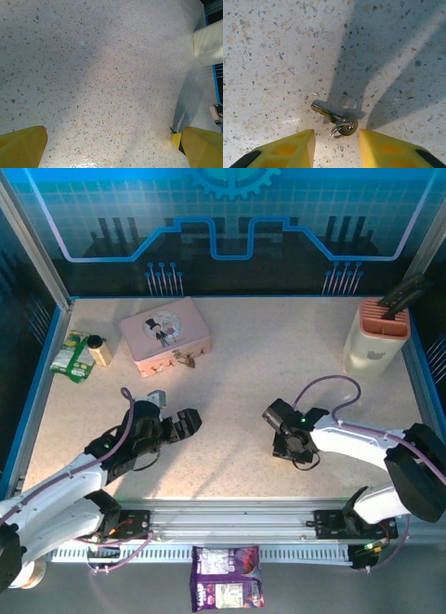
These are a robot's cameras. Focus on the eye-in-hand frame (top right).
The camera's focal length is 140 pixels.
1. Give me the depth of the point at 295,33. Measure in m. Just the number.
0.080
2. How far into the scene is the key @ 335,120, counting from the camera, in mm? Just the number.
92
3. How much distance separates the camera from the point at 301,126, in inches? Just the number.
3.9
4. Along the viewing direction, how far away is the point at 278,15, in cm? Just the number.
7.8
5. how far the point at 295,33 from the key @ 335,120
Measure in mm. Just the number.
60
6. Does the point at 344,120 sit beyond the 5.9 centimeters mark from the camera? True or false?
True.
